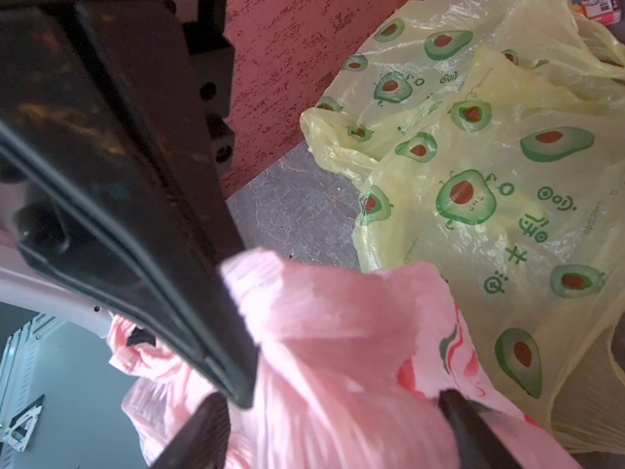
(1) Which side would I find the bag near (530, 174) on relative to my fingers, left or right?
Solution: Right.
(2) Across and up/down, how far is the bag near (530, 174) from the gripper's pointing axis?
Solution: Right by 21.4 cm; down by 4.6 cm.
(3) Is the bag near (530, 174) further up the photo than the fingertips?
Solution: Yes.
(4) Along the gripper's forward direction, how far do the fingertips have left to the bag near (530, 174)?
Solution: Approx. 29.4 cm.
